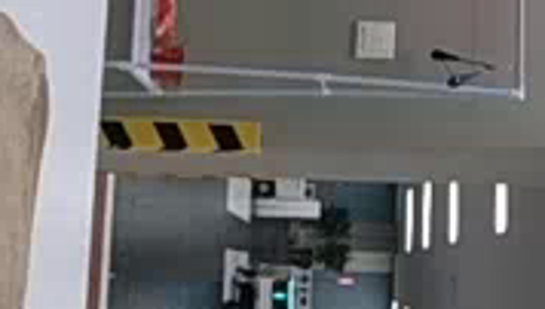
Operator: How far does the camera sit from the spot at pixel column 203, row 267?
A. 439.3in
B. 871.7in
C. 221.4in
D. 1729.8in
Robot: C.
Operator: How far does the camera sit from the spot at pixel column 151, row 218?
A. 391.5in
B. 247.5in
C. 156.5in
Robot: C.
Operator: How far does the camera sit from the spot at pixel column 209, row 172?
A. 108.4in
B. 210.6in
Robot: A.
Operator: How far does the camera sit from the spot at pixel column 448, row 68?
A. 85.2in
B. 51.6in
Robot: A.
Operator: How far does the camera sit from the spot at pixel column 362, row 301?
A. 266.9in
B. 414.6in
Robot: B.
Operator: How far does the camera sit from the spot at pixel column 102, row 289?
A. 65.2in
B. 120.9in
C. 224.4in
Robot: B.
